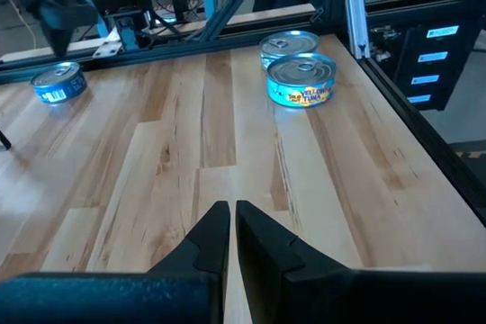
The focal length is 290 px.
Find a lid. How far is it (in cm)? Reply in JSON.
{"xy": [307, 68], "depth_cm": 36.7}
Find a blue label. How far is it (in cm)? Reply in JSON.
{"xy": [449, 31], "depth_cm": 48.5}
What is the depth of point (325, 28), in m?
0.502
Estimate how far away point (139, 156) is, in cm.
34.5
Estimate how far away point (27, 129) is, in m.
0.440
